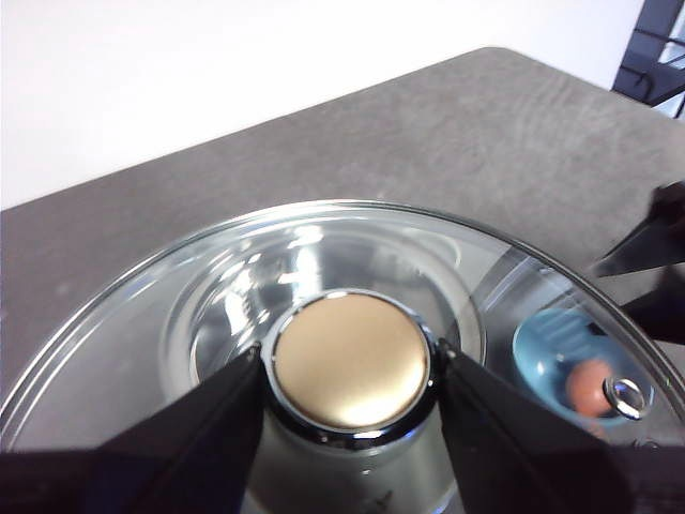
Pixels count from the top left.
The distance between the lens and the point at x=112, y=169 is 75.0 centimetres.
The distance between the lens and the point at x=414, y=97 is 91.2 centimetres.
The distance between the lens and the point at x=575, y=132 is 81.1 centimetres.
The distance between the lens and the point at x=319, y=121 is 85.5 centimetres.
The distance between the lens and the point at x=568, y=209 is 66.7 centimetres.
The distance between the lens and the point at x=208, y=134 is 81.1 centimetres.
